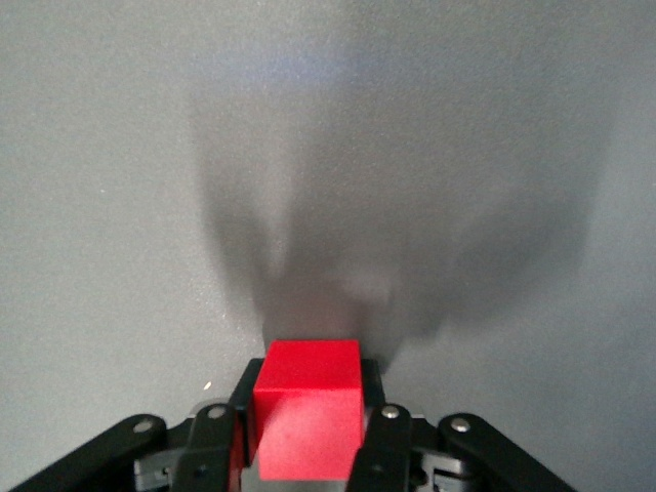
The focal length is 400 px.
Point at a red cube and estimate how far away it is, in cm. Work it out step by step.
Location: (309, 386)
Edge pixels: (255, 410), (363, 410)
Apparent span = 363 − 255 = 108 px
Real span ≈ 3.5 cm
Distance = focal length × real span ÷ apparent span = 400 × 3.5 ÷ 108 = 13.0 cm
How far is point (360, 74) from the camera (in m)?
0.13
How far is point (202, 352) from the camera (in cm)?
16.6
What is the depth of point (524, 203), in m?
0.14
